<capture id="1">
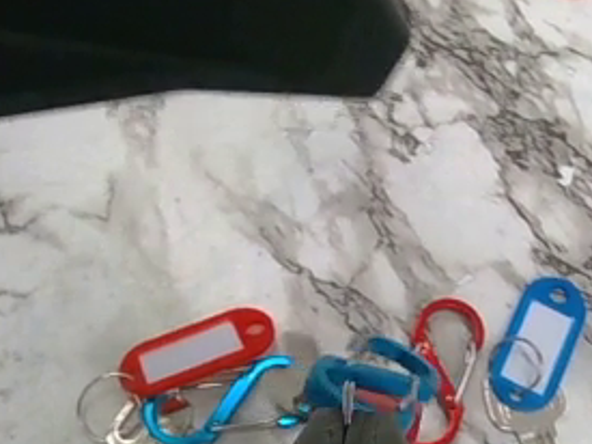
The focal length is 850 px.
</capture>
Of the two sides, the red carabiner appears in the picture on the right.
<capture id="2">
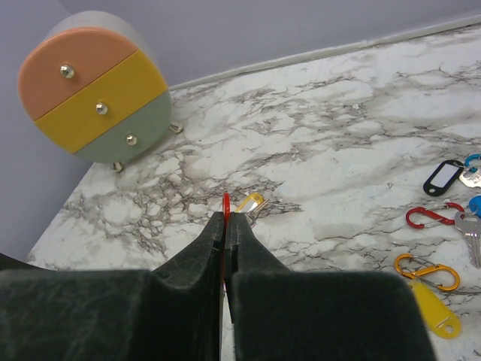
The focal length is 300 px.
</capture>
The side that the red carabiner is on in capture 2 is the right.
